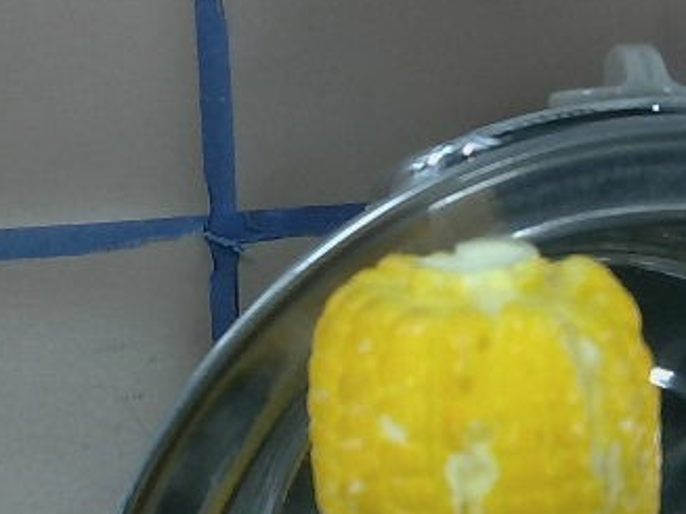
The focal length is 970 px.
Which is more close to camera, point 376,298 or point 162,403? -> Point 376,298
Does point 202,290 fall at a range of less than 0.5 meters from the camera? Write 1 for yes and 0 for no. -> 1
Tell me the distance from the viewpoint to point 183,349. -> 0.313 meters
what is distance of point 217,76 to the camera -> 0.315 meters
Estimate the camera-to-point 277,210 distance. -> 0.314 meters
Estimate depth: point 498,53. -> 0.313 meters
